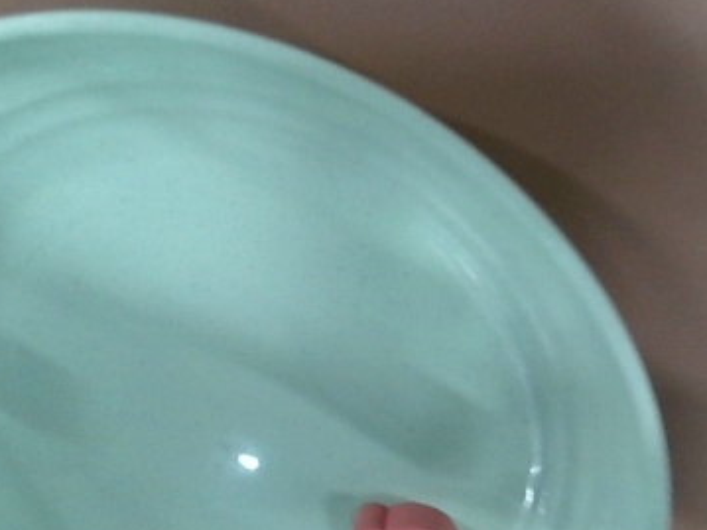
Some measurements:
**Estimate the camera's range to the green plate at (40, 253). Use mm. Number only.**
164

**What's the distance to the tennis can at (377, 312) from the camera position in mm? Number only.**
No tennis can visible

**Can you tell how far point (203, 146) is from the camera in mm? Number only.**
144

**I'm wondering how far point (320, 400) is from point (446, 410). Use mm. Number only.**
28

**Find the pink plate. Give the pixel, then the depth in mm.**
Not in the image

